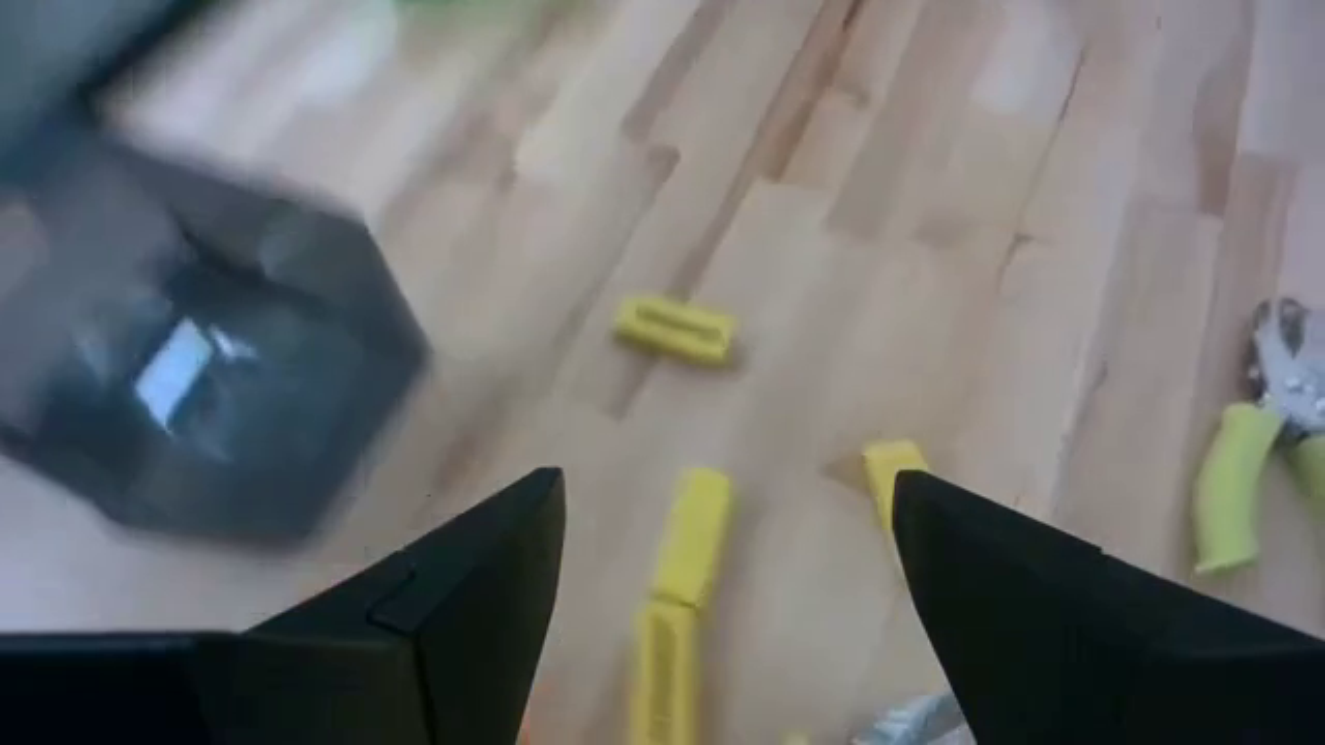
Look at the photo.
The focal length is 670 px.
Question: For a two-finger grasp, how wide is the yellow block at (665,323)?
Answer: approximately 2.4 centimeters

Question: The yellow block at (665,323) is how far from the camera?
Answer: approximately 30.9 centimeters

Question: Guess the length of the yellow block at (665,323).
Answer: approximately 5.4 centimeters

